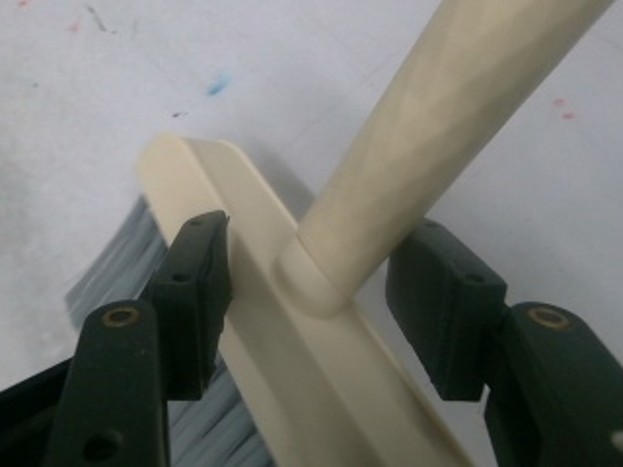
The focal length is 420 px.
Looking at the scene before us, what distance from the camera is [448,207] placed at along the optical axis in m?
0.162

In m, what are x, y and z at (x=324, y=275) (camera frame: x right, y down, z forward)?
(0.002, 0.009, 0.088)

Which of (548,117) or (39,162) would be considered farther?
(39,162)

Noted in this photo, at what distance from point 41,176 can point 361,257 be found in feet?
0.566

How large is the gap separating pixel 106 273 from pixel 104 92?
0.297 feet

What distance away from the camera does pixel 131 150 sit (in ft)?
0.606

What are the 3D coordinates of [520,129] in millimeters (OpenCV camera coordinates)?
(79, -40, 167)

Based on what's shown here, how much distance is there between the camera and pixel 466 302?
0.075m

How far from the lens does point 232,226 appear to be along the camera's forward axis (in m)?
0.104

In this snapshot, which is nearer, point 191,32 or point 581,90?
point 581,90

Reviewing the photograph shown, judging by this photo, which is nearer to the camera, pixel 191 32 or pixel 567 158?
pixel 567 158

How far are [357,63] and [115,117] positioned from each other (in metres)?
0.113

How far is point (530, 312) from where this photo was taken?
0.074m

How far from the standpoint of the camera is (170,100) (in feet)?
0.623

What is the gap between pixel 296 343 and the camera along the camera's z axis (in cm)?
8.5

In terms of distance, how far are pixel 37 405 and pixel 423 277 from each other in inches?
2.80

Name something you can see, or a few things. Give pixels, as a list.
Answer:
- handle [448,125]

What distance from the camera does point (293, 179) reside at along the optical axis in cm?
17.1
